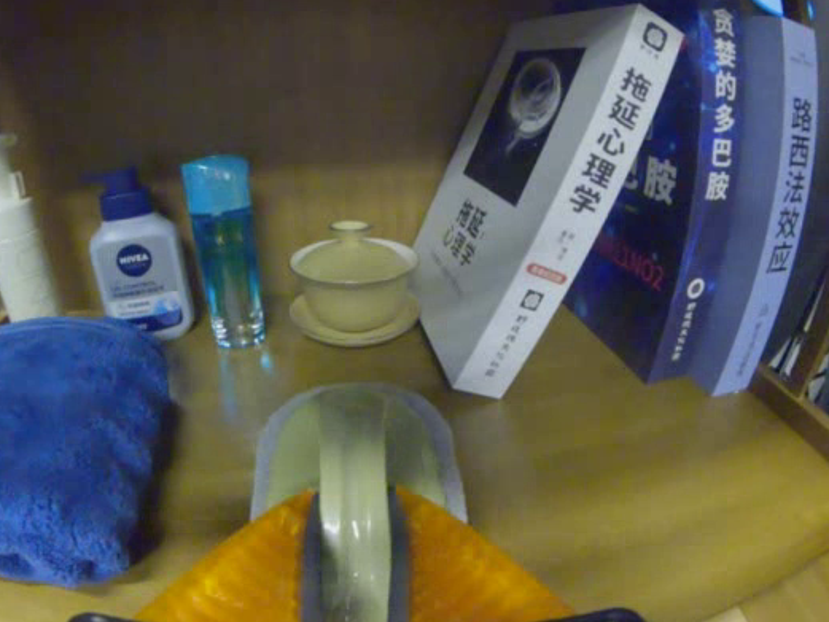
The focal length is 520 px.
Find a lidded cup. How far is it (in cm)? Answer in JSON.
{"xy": [354, 280], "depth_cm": 30.9}
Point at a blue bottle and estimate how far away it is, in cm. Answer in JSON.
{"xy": [221, 247], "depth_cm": 31.4}
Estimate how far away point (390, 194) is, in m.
0.397
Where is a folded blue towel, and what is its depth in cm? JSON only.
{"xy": [3, 444], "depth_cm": 16.7}
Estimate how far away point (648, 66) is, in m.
0.198
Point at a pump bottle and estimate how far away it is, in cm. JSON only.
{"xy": [15, 231], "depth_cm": 30.2}
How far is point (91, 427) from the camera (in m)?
0.191
